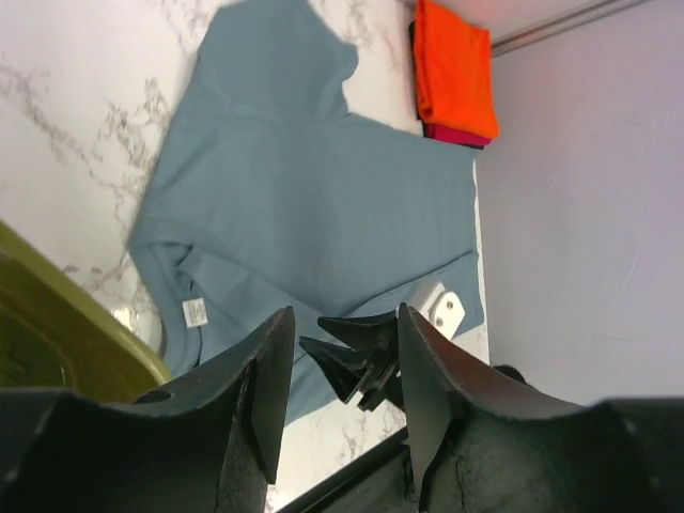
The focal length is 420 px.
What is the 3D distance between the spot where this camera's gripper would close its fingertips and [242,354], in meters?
0.059

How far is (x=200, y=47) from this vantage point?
434 mm

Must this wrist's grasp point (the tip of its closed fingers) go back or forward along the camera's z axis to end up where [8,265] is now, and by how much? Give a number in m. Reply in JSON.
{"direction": "forward", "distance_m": 0.057}

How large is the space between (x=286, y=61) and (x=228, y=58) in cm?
8.7

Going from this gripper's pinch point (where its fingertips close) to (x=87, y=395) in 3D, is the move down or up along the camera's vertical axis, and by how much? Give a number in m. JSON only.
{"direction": "down", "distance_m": 0.087}

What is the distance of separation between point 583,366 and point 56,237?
35.87 inches

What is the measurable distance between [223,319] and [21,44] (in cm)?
28.9

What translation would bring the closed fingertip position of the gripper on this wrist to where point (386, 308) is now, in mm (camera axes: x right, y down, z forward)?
(61, 58, 499)

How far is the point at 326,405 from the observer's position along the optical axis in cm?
55.2

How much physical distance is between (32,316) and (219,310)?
17.3 centimetres

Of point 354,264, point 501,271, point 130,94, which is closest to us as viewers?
point 130,94

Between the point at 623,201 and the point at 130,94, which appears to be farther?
the point at 623,201

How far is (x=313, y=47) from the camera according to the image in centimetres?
55.2

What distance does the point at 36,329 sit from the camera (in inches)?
11.89

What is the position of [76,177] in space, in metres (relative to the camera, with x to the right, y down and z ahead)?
(-0.229, -0.068, 0.350)

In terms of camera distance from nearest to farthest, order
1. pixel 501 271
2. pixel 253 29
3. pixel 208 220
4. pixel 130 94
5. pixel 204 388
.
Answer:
pixel 204 388 → pixel 130 94 → pixel 208 220 → pixel 253 29 → pixel 501 271

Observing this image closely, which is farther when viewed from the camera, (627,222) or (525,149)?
(525,149)

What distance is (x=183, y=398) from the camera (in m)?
0.066

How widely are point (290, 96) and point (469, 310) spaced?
1.790 feet

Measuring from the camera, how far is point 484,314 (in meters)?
0.893

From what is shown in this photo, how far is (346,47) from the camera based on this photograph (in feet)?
1.944

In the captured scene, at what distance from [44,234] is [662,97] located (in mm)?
915

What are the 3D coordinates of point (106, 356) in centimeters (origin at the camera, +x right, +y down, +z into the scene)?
(-15.0, 6.1, 25.7)

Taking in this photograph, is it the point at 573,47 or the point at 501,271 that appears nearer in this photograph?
the point at 573,47

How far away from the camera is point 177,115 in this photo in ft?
1.354

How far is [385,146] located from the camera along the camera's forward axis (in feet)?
2.158

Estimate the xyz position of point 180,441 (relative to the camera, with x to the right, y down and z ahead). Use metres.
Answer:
(-0.020, 0.022, 0.051)
